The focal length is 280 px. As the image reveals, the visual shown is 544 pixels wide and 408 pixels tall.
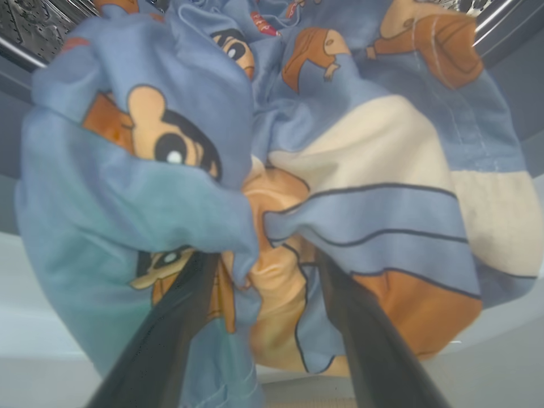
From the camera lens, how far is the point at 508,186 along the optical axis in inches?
3.36

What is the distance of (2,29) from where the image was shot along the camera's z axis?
10.5 centimetres

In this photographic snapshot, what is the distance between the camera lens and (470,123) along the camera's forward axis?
8.7 centimetres

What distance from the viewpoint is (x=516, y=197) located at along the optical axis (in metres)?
0.09

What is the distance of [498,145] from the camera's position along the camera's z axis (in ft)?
0.29

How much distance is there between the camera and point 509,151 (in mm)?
87

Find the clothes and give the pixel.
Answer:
(383, 186)

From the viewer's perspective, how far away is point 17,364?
0.12 metres

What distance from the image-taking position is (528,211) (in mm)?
84
